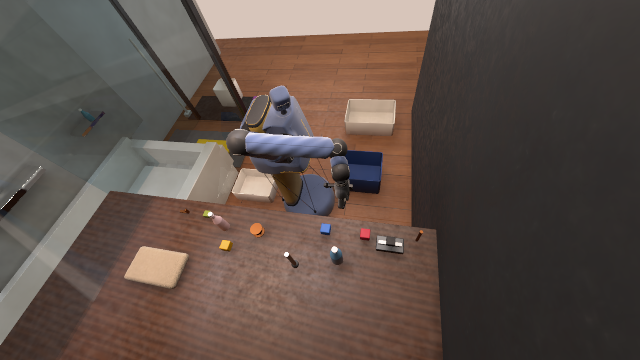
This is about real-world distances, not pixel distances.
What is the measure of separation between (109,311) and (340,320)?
1419 millimetres

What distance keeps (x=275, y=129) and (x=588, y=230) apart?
1.462 metres

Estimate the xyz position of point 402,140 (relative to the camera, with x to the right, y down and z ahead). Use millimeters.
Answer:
(1012, -484, 3059)

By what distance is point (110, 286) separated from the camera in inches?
63.79

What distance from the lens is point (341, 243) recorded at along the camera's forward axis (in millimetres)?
1562

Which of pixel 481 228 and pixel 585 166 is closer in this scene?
pixel 585 166

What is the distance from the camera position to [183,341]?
1.389 m

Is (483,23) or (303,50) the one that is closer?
(483,23)

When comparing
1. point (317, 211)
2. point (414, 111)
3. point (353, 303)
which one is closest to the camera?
point (353, 303)

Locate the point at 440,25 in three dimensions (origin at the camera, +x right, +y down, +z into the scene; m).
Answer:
(0.930, -1.193, 1.926)

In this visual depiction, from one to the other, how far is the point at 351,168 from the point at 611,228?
2.527 metres

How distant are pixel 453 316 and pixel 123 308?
6.093 feet

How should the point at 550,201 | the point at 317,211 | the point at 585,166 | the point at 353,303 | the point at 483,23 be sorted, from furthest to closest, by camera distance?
the point at 317,211, the point at 353,303, the point at 483,23, the point at 550,201, the point at 585,166

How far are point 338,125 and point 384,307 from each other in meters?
2.452

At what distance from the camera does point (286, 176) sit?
2.173 meters

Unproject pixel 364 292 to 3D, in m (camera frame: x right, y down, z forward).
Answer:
(0.249, 0.629, 1.395)

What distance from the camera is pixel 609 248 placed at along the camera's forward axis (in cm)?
41.5

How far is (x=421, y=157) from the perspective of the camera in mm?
2248

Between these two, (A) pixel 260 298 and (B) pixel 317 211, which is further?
(B) pixel 317 211

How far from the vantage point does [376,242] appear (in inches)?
59.32

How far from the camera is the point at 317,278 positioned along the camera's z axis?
4.821 feet

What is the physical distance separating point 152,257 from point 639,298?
2.042 metres

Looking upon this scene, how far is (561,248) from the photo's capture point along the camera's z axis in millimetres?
518
